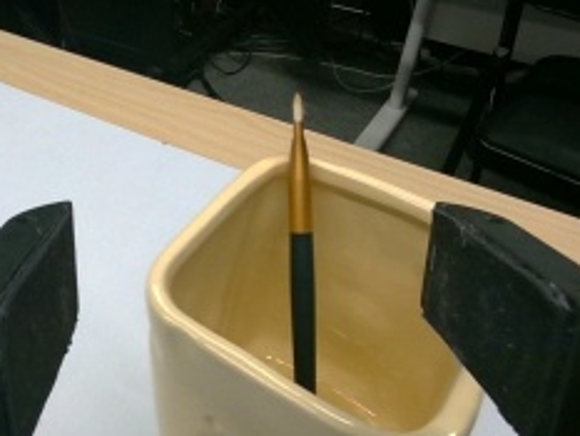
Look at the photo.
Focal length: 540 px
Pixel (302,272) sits 0.2 m from the camera.
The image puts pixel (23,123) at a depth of 0.4 m.
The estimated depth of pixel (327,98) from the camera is 1.8 m.
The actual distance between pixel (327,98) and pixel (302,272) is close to 1.6 m.
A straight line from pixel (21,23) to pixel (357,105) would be 1.0 m long.
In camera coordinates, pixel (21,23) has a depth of 1.4 m.
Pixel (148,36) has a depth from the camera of 1.6 m.
